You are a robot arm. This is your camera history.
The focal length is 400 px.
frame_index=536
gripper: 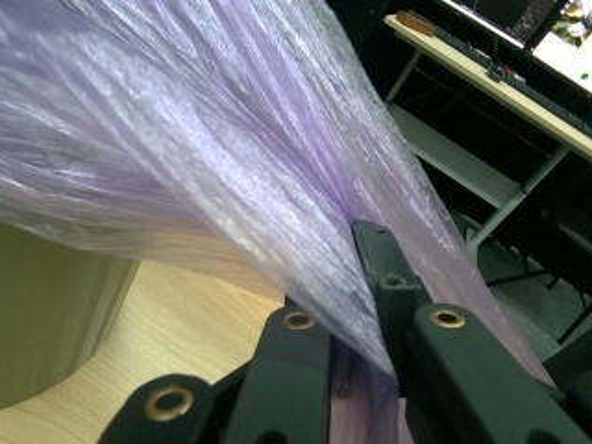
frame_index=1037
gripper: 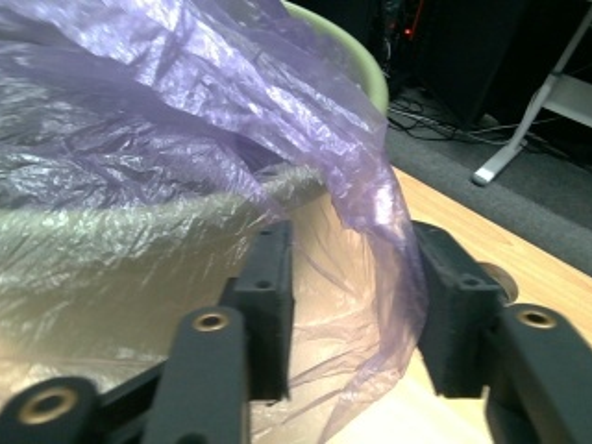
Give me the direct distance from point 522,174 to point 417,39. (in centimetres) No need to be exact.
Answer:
Around 79 cm.
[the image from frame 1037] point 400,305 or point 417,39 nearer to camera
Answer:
Point 400,305 is closer.
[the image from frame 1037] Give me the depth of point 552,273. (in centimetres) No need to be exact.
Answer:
38 cm, roughly.
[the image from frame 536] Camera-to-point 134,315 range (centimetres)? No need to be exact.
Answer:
Roughly 31 cm.
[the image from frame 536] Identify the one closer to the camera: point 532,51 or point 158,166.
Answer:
Point 158,166 is closer.
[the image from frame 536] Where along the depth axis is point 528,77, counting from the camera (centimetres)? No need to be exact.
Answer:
159 cm.
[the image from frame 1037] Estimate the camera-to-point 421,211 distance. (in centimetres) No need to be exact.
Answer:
43 cm from the camera.
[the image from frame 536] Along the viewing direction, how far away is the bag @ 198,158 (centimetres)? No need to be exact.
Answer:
Approximately 9 cm.
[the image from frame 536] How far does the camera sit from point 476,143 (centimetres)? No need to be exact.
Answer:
Roughly 192 cm from the viewpoint.
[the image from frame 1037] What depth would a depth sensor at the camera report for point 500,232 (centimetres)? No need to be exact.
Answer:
Estimated at 42 cm.
